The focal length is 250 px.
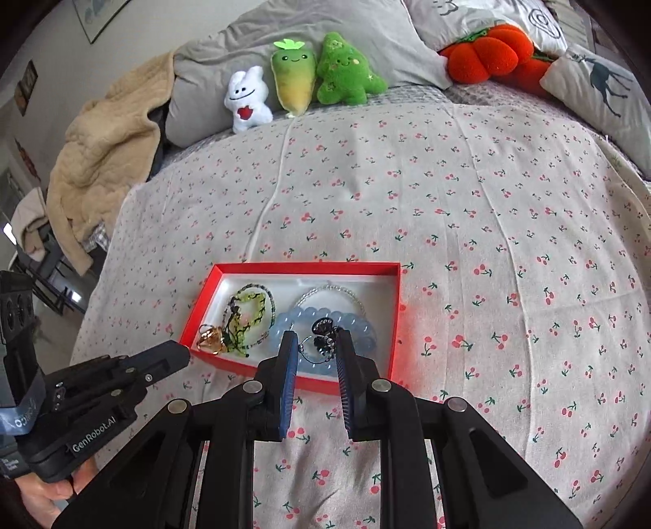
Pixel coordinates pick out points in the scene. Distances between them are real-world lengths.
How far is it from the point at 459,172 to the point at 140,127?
912 mm

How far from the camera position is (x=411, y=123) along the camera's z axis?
32.4 cm

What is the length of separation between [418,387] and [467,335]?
0.060m

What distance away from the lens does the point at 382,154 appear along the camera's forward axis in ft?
1.052

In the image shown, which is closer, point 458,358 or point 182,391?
point 458,358

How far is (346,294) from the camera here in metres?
0.196

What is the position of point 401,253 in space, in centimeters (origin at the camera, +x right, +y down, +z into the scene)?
(8.2, -2.2, 23.9)

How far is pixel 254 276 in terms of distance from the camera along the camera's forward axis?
9.05 inches

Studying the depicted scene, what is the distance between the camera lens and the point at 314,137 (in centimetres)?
37.3

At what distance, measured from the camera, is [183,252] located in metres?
0.352

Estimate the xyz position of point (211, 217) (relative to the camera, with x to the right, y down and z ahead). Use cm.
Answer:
(-17.4, -9.4, 37.3)

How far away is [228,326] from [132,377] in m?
0.098

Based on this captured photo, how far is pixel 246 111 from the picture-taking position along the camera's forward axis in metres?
0.515

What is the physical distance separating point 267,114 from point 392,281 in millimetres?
566

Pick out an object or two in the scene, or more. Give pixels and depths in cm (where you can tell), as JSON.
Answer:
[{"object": "thin hoop earring", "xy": [326, 346]}, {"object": "box", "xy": [305, 267], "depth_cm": 20.7}, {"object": "orange pumpkin cushion", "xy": [488, 49]}, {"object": "beige blanket", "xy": [106, 155]}]

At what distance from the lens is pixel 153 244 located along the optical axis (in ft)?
1.363

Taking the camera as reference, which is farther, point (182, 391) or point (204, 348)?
point (182, 391)

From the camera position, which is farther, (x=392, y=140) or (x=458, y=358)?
(x=392, y=140)
